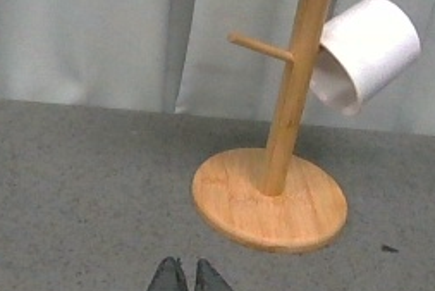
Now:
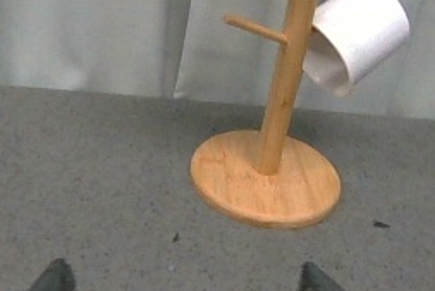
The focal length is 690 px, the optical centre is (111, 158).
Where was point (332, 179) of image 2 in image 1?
[339, 201]
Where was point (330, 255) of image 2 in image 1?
[337, 282]
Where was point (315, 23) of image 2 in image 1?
[322, 41]
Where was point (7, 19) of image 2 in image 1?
[4, 32]
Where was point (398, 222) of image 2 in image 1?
[406, 246]
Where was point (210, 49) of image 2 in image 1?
[212, 63]
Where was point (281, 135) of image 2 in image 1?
[286, 155]
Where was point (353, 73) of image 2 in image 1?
[361, 92]
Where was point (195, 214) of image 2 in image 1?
[196, 237]
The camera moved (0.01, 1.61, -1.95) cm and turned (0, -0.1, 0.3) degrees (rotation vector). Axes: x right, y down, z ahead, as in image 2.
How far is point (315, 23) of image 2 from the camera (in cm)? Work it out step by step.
Same point in image 1: (322, 41)
Lens distortion: small
Without the rotation = (322, 41) rotated by (0, 0.1, -0.3) degrees = (323, 40)
Parallax in y = 40 - 23 = 17 px
Pixels from centre = 40 - 158 = -118 px
Depth = (focal length * move down - pixels from centre * move ahead) / parallax = (690 * 1.61 - (-118) * (-1.95)) / 17 = (1110.9 - 230.1) / 17 = 880.8 / 17 = 51.8 cm
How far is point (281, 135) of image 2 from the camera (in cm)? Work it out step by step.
Same point in image 1: (286, 155)
Lens distortion: small
Without the rotation = (286, 155) rotated by (0, 0.1, -0.3) degrees = (287, 154)
Parallax in y = 154 - 135 = 19 px
Pixels from centre = 154 - 158 = -4 px
Depth = (focal length * move down - pixels from centre * move ahead) / parallax = (690 * 1.61 - (-4) * (-1.95)) / 19 = (1110.9 - 7.8) / 19 = 1103.1 / 19 = 58.1 cm
